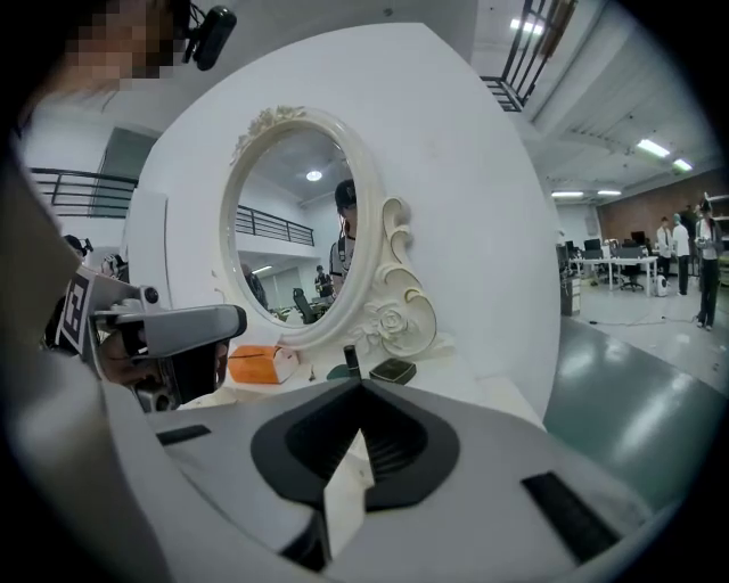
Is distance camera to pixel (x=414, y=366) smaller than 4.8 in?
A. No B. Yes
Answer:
A. No
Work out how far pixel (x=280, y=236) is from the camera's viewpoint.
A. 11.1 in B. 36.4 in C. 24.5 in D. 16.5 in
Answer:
D. 16.5 in
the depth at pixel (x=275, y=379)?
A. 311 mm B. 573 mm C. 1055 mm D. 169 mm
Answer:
A. 311 mm
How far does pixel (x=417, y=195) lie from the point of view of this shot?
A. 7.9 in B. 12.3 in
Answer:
B. 12.3 in
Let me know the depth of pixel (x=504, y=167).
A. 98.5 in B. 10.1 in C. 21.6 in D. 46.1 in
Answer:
B. 10.1 in
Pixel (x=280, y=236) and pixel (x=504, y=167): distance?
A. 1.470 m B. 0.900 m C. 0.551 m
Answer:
C. 0.551 m
